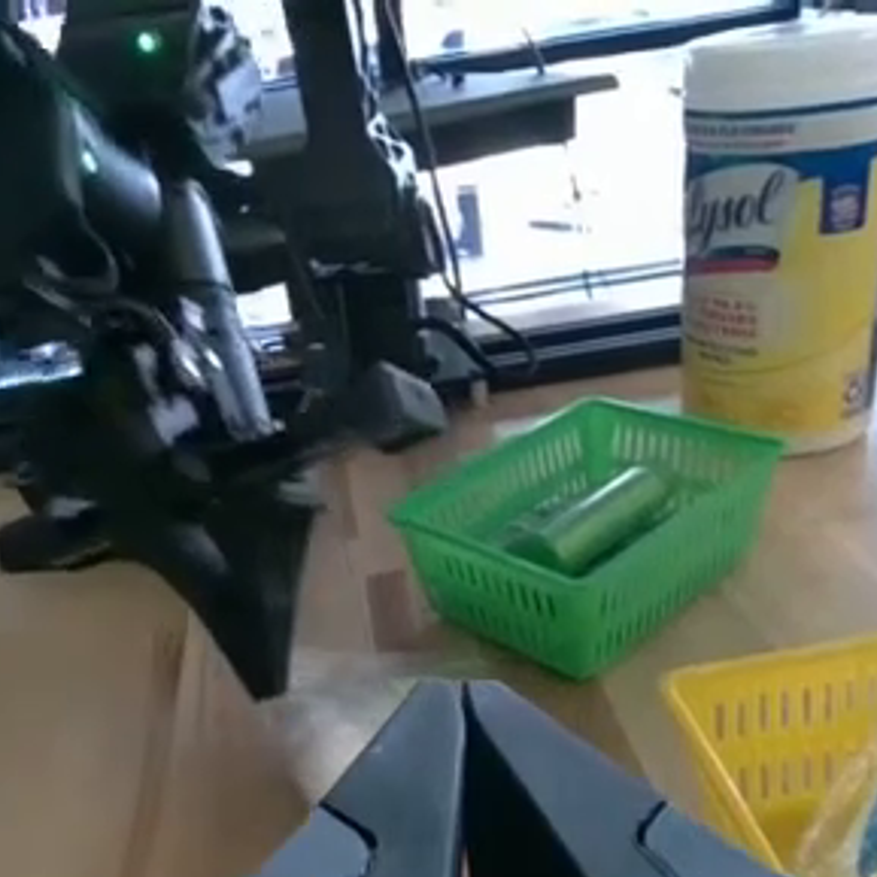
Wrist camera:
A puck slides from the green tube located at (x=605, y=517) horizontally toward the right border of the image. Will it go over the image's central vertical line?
no
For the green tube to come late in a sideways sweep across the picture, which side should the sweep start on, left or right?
left
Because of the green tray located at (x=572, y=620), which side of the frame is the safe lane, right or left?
left
